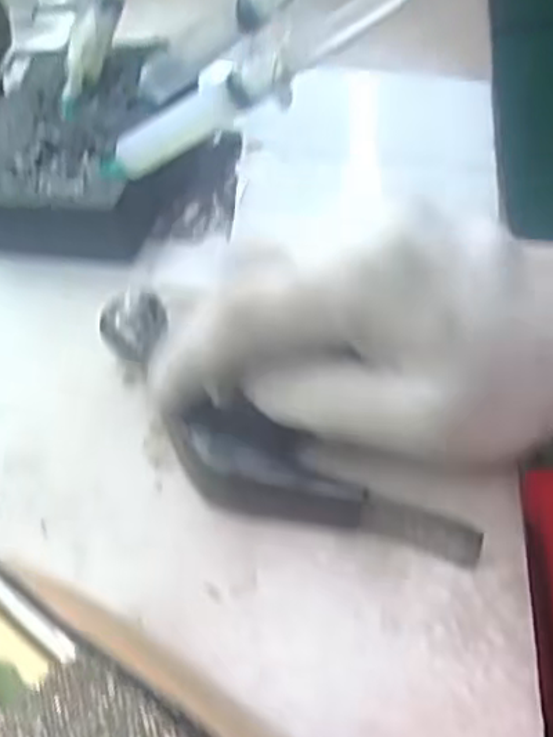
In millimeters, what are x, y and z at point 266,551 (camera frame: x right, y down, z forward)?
(-4, 65, 305)

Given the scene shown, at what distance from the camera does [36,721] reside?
19.4 cm

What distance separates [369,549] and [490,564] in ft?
0.14

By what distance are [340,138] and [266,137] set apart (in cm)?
3.7

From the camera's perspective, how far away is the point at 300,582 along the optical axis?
11.64 inches

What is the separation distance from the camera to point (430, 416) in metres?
0.28

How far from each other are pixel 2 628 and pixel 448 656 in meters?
0.14

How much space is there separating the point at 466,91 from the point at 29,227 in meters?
0.24

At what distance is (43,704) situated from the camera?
19.4 cm

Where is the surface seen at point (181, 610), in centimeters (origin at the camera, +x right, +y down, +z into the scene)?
(-3.2, 8.3, 29.1)

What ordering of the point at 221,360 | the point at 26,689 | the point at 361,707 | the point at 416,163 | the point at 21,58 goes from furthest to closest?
the point at 21,58 > the point at 416,163 > the point at 221,360 > the point at 361,707 > the point at 26,689

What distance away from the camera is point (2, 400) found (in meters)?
0.35

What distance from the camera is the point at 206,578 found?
0.30 m

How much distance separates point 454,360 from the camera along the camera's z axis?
276 millimetres

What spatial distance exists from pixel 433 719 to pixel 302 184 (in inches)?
11.33

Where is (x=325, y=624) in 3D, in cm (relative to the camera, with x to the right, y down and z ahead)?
(1.6, 8.6, 28.4)

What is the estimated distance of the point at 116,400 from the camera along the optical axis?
35.2 cm

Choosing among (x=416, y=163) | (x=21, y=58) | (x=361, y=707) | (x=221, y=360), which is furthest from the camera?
(x=21, y=58)

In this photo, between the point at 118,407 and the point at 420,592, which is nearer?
the point at 420,592

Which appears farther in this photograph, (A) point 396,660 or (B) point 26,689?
(A) point 396,660

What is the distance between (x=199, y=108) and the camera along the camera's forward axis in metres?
0.37

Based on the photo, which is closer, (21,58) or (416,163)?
(416,163)

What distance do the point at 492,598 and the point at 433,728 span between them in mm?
49
